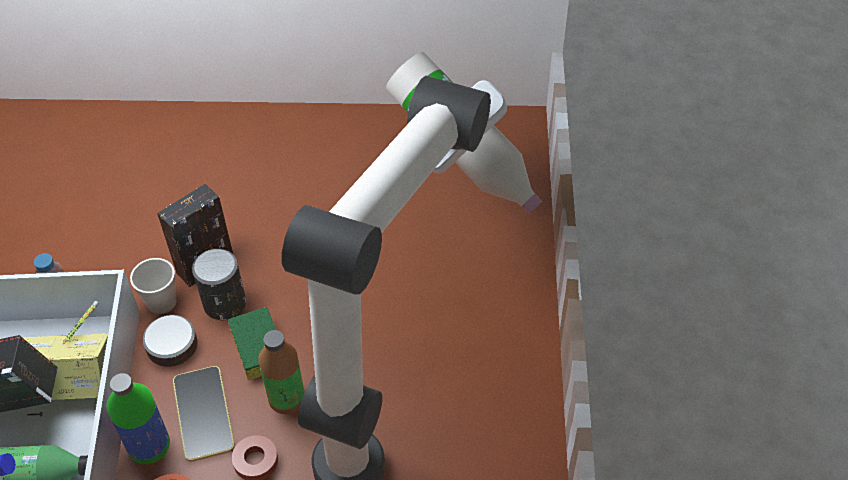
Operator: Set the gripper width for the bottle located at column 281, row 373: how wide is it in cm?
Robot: 6cm
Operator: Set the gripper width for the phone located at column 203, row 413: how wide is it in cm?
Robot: 8cm
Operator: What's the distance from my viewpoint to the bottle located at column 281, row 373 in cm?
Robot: 159cm
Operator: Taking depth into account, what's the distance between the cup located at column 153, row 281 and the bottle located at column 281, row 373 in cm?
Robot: 36cm
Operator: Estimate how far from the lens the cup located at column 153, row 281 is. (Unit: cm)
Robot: 181cm
